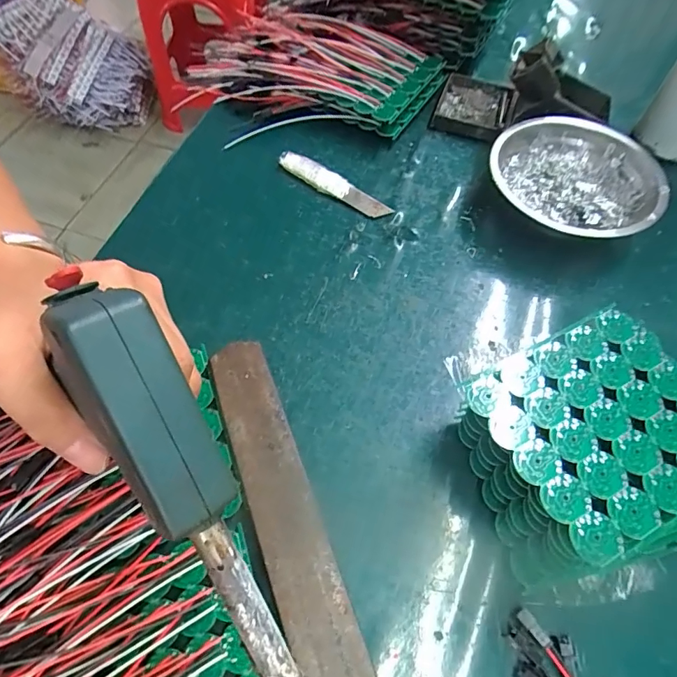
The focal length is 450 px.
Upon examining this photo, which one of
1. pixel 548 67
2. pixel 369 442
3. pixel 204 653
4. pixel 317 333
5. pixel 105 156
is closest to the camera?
pixel 204 653

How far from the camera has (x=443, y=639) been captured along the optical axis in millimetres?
228

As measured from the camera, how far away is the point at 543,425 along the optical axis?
0.216m

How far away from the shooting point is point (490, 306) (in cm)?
32.4

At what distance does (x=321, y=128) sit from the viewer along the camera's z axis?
0.408 metres

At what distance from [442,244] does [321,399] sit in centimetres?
15.8

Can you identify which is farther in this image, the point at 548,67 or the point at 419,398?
the point at 548,67

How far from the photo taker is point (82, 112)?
1514mm

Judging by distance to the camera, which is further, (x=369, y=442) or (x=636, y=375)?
(x=369, y=442)

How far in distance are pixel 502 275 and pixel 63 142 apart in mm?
1799

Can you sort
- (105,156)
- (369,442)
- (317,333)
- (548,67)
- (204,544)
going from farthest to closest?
(105,156) > (548,67) > (317,333) > (369,442) > (204,544)

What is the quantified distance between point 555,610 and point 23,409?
261mm

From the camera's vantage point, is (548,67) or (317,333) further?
(548,67)

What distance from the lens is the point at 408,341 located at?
30.9 cm

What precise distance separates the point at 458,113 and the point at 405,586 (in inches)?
15.61

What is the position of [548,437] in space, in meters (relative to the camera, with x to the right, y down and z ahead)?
(0.100, 0.047, 0.214)

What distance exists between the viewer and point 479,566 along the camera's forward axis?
0.243 m

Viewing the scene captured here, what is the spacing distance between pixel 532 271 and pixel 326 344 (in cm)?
16.6

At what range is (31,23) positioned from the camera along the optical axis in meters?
1.460

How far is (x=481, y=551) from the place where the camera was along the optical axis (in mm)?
246

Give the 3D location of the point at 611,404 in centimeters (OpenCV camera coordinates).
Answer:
(13.4, 3.2, 22.2)

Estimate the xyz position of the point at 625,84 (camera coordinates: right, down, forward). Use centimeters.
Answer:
(28.6, -25.4, 45.0)

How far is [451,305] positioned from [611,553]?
0.181m
